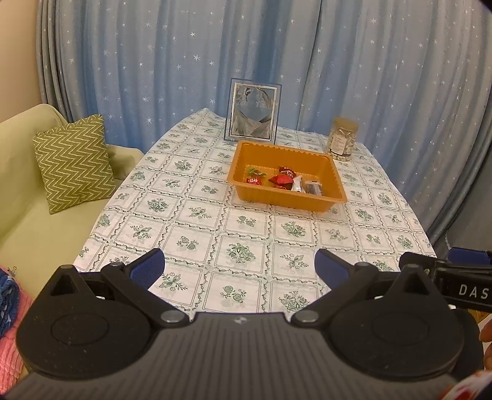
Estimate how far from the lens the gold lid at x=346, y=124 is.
Approximately 71.1 cm
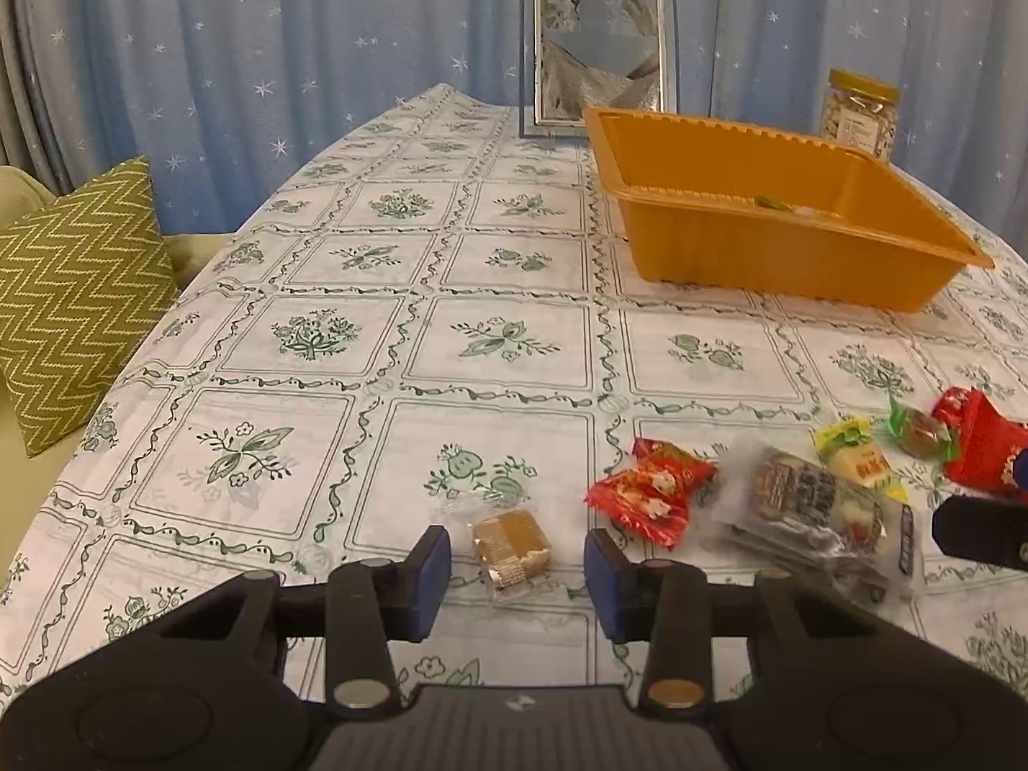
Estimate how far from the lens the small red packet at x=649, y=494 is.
Approximately 17.3 cm
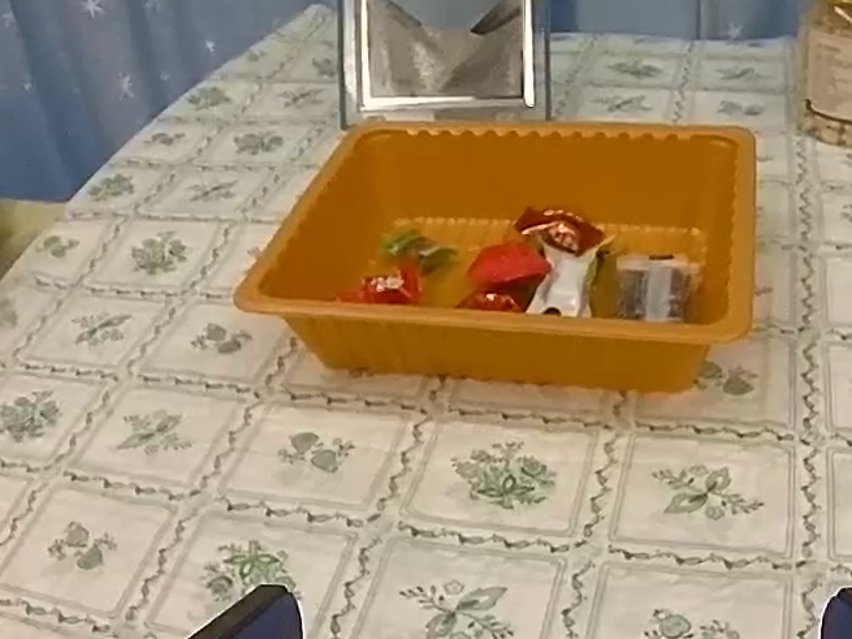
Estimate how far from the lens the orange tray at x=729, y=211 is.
Approximately 55.2 cm
